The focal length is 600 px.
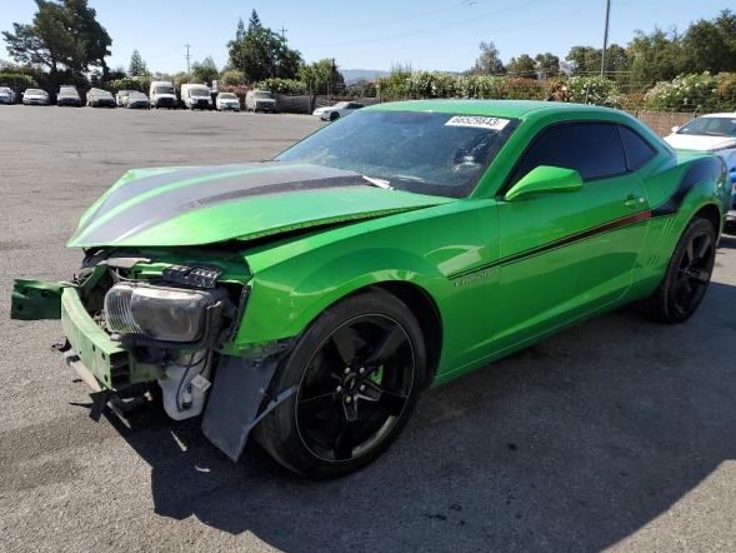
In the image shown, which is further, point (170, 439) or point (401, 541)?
point (170, 439)

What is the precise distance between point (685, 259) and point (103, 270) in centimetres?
406

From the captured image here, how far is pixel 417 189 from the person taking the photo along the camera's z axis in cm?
301

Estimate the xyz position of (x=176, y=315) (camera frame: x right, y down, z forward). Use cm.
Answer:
(-67, 14, 210)

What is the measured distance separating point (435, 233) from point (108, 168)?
10972 mm

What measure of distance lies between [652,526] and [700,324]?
109 inches

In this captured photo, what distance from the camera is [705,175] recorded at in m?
4.51

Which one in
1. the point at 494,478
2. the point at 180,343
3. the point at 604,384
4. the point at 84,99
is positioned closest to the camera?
the point at 180,343

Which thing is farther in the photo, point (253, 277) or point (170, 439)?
point (170, 439)

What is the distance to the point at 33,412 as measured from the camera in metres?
2.98

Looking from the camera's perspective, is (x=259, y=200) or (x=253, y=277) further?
(x=259, y=200)

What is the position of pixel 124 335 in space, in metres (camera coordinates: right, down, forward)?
(-0.91, 0.22, 2.22)

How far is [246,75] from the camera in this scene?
2792 inches

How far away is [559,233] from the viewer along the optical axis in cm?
320

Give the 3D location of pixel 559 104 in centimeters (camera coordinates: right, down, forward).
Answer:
(117, -105, 365)

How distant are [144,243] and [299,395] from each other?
0.87 m

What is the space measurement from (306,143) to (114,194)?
4.51 feet

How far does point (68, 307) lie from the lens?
8.44 ft

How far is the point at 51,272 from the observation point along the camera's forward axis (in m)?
5.09

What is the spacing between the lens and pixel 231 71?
71.4 metres

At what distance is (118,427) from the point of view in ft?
9.43

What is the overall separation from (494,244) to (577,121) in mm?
1274

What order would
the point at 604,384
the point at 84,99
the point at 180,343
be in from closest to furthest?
1. the point at 180,343
2. the point at 604,384
3. the point at 84,99
